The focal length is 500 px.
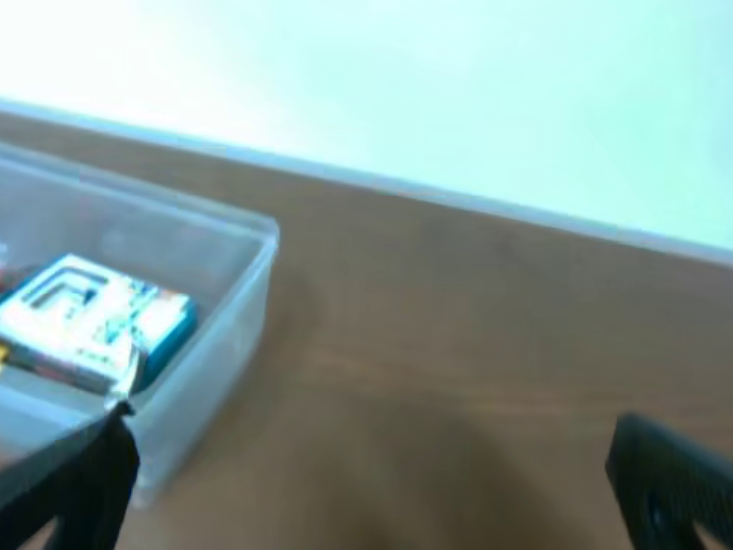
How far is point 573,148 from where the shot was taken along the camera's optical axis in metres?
0.591

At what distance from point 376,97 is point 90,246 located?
35.1cm

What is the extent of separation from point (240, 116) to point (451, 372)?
430 millimetres

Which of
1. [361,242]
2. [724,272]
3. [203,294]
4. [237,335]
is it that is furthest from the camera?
[724,272]

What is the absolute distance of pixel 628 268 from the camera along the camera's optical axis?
578mm

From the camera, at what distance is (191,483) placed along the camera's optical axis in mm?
311

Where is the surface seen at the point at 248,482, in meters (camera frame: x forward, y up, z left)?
(0.318, -0.133, 0.076)

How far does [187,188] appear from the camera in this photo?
59.1 centimetres

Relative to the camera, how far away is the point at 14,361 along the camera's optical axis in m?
0.354

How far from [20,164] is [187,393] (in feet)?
0.813

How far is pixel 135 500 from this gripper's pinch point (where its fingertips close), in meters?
0.261

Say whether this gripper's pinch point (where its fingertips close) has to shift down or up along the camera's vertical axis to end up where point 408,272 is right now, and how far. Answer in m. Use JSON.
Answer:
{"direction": "up", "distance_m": 0.037}

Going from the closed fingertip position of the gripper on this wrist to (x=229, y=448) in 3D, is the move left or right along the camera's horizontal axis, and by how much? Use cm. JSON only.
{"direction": "left", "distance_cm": 9.2}

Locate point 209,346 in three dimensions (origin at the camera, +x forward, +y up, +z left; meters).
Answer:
(0.291, -0.042, 0.092)

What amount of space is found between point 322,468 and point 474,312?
0.719 feet

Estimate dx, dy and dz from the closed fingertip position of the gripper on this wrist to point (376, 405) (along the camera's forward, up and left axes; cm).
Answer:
(28.2, -6.5, -0.7)

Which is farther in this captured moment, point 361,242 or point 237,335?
point 361,242

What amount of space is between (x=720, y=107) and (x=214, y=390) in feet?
1.951

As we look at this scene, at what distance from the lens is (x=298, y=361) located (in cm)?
40.2

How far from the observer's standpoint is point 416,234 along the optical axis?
0.574 meters

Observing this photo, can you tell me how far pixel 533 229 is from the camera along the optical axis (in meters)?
0.618

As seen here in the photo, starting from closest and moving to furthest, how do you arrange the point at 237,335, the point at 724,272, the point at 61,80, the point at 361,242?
the point at 237,335, the point at 361,242, the point at 724,272, the point at 61,80

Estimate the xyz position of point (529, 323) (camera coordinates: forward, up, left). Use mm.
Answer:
(475, -46, -156)

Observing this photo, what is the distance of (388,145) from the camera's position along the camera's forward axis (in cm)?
62.5

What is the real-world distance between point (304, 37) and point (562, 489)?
51.6cm

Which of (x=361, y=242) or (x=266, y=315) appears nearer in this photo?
(x=266, y=315)

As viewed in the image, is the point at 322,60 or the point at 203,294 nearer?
the point at 203,294
